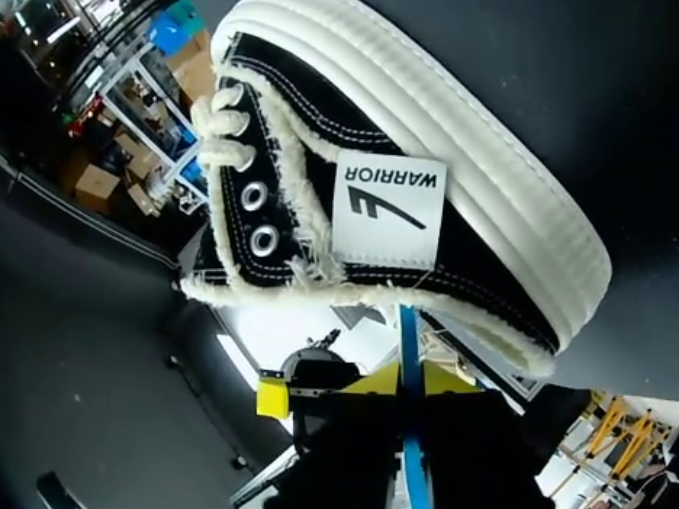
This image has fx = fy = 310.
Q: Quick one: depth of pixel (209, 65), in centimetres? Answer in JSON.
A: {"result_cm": 67.3}
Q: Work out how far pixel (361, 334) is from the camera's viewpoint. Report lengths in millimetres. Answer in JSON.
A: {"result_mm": 3224}
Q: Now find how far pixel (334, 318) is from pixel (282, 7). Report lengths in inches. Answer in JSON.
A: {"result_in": 135.1}
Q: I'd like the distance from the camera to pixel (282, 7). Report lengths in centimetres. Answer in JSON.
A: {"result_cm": 10.0}
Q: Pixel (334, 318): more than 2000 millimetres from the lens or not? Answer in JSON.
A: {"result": true}
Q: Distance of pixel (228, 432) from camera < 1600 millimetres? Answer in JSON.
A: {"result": false}
